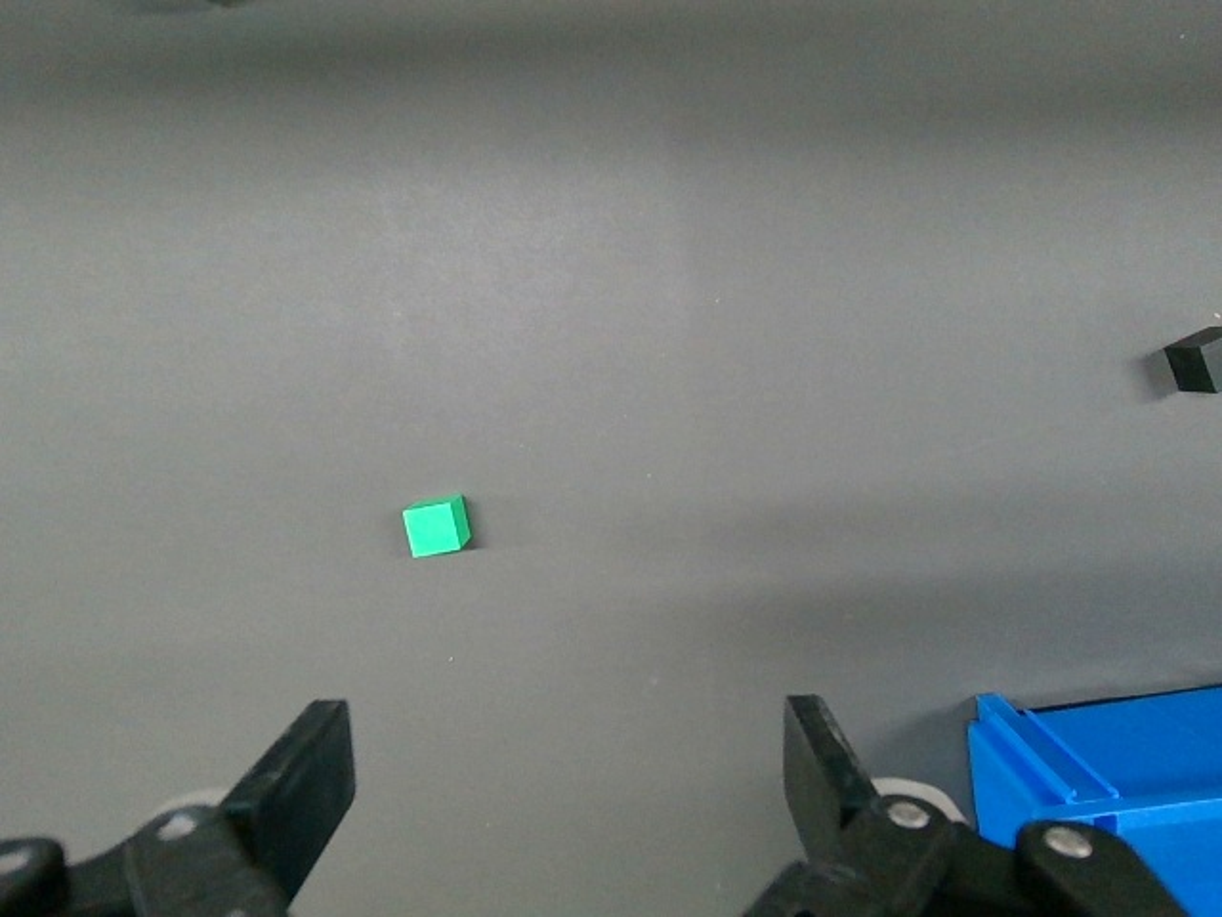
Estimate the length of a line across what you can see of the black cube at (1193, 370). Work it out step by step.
Actual size ≈ 3.9 cm
Edges: (1193, 335), (1193, 390)
Apparent size = 390 − 335 = 55 px
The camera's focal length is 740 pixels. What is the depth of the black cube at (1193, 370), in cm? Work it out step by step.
Distance from the camera = focal length × actual size / apparent size = 740 × 3.9 / 55 = 52.5 cm
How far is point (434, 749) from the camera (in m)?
0.59
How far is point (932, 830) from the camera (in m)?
0.10
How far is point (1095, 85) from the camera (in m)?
0.51
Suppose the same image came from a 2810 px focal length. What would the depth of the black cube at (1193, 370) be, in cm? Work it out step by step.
Distance from the camera = focal length × actual size / apparent size = 2810 × 3.9 / 55 = 199.3 cm
